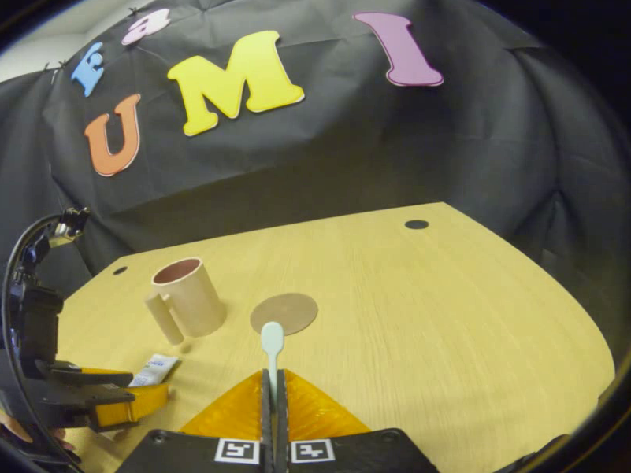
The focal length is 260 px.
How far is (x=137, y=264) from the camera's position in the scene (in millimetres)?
631

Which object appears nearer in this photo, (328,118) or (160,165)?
(328,118)

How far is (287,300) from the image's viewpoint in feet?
1.10

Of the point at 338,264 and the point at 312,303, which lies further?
the point at 338,264

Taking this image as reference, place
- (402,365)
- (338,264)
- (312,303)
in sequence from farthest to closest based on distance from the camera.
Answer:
1. (338,264)
2. (312,303)
3. (402,365)

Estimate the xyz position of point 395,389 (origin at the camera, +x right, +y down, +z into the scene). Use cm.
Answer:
(7.6, 14.4, 17.0)

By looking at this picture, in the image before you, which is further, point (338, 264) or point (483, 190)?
point (483, 190)

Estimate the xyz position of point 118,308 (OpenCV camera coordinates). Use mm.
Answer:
(-420, 167, 397)

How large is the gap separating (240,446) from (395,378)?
0.17m

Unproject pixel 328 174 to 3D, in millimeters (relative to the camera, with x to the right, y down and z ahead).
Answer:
(34, -173, 599)

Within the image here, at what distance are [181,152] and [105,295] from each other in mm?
496

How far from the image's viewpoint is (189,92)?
1.750 ft

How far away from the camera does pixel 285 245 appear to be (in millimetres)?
540

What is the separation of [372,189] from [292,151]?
219 mm

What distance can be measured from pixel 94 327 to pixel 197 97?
0.70 m

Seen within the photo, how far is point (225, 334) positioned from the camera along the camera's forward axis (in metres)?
0.28

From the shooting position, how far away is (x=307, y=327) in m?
0.27

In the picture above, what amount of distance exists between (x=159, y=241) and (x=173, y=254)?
0.463 ft

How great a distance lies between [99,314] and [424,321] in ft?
2.03

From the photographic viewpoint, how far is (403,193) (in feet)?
2.00

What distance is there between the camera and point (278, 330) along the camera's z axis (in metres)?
0.14

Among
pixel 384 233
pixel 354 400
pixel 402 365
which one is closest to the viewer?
pixel 354 400

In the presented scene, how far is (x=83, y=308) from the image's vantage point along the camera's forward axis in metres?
0.42
